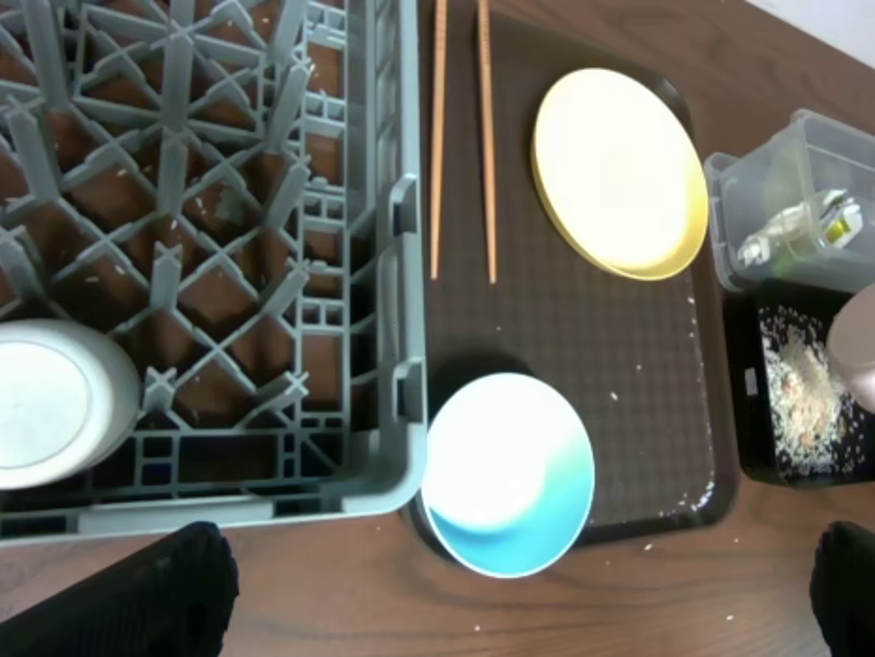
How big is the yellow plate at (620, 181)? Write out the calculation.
True span ≈ 18.2 cm
Edges: (568, 76), (668, 275)
Apparent span = sqrt((668 - 568)^2 + (275 - 76)^2) = 223 px
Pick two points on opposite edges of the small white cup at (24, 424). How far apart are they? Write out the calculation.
True span ≈ 5.8 cm
Edges: (24, 320), (24, 486)
Apparent span = 486 - 320 = 166 px
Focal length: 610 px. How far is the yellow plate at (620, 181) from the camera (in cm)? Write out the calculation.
Depth = focal length * true span / apparent span = 610 * 18.2 / 223 = 49.8 cm
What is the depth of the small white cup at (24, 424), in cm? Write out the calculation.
Depth = focal length * true span / apparent span = 610 * 5.8 / 166 = 21.3 cm
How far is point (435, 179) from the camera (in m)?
0.425
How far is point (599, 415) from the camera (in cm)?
46.6
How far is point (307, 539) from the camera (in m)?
0.346
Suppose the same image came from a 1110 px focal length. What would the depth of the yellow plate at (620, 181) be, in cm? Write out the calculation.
Depth = focal length * true span / apparent span = 1110 * 18.2 / 223 = 90.6 cm
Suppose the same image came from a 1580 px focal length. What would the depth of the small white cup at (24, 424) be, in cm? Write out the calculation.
Depth = focal length * true span / apparent span = 1580 * 5.8 / 166 = 55.2 cm
